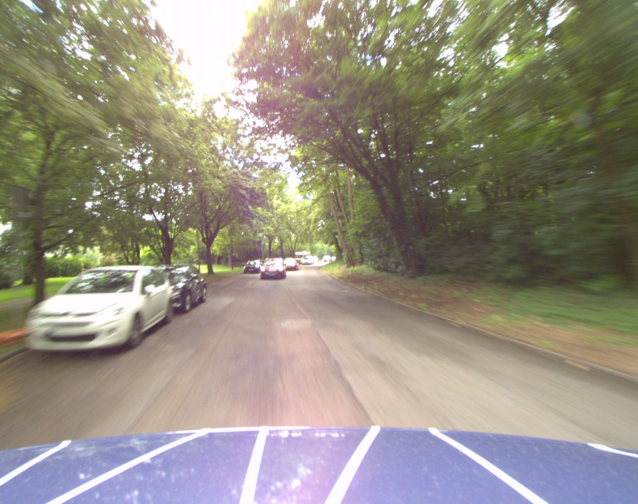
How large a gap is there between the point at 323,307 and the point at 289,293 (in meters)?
5.24

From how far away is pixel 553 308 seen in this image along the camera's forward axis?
26.9 ft

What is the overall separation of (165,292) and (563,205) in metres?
9.19

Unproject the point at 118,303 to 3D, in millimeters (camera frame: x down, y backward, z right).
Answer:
(924, -5415, -3636)

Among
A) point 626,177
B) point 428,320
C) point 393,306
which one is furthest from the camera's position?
point 393,306

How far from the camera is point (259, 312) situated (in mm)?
10755

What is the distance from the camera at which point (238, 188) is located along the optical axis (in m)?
19.7

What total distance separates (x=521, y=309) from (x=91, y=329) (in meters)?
9.26

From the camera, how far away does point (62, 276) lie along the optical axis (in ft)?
111

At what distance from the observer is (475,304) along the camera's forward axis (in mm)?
9962

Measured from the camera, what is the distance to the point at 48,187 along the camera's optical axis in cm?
988

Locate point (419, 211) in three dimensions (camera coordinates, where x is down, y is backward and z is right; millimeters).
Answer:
(-2131, -19033, 5176)

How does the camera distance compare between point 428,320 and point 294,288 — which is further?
point 294,288

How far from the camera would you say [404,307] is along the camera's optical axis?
1137cm

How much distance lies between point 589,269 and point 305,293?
1082 centimetres

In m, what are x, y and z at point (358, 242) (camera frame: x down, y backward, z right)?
(-0.68, -25.61, 2.70)

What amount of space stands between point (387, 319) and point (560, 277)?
455cm

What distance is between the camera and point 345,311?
1064cm

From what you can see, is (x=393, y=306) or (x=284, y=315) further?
(x=393, y=306)

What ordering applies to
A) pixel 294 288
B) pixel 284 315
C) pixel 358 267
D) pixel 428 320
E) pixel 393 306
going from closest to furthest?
pixel 428 320 → pixel 284 315 → pixel 393 306 → pixel 294 288 → pixel 358 267

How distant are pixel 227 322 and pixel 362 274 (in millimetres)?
14201

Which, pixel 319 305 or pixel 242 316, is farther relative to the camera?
pixel 319 305

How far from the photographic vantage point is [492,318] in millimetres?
8427
